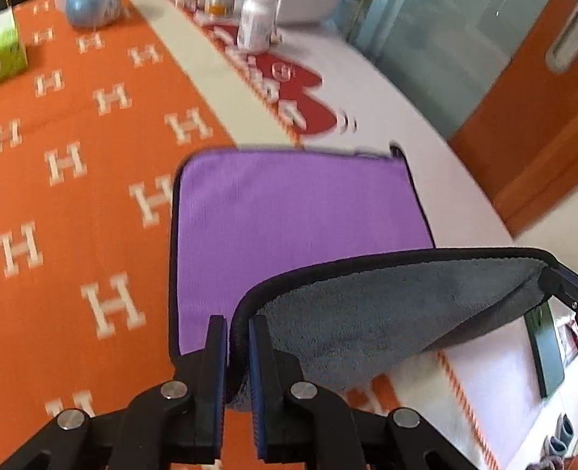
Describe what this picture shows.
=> A piece of fabric with a purple side, a grey side and black edging is partly folded over on a patterned orange and white surface, with black grippers at the bottom and right.
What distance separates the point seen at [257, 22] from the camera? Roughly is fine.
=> Roughly 42 cm
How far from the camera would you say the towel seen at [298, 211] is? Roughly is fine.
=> Roughly 34 cm
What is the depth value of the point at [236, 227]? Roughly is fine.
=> Roughly 31 cm
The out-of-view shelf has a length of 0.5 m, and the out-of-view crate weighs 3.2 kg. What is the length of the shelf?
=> The shelf is 0.5 m long.
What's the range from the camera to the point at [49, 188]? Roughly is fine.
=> Roughly 28 cm
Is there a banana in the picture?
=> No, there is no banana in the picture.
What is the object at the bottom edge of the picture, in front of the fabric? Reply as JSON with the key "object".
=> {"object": "black gripper"}
